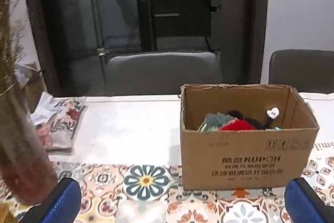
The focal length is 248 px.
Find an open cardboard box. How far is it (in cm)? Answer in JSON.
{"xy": [246, 158], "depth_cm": 39.8}
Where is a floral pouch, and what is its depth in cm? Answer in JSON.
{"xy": [61, 121], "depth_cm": 56.8}
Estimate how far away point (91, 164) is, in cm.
52.0
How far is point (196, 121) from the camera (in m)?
0.53
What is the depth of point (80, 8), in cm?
147.2
